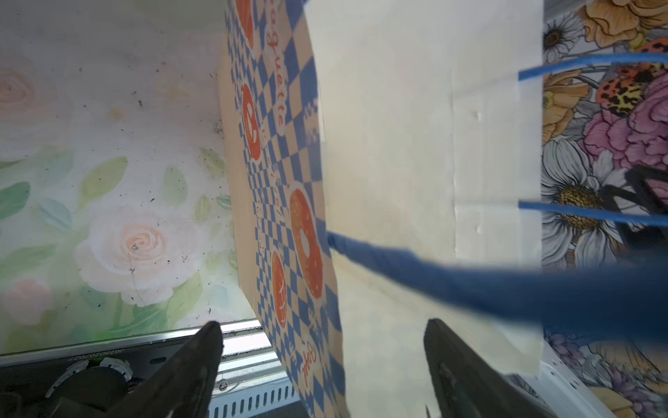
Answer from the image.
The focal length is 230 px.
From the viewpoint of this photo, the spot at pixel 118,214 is 10.3 in away.
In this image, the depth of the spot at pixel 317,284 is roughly 3.9 in.
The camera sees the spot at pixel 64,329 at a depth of 9.6 in.
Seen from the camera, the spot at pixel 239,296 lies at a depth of 12.7 in.
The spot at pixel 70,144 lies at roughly 9.6 in from the camera.
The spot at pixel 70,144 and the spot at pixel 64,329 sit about 7.1 in from each other.
